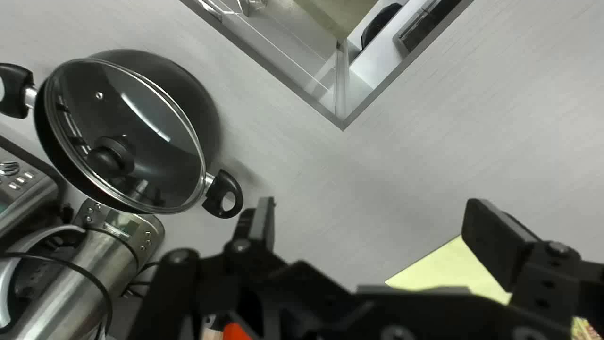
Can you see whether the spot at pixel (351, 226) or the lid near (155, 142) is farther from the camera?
spot at pixel (351, 226)
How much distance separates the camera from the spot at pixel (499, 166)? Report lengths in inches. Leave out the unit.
21.8
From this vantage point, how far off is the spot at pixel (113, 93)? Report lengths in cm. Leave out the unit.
48.9
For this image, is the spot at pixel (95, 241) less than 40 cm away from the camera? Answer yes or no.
No.
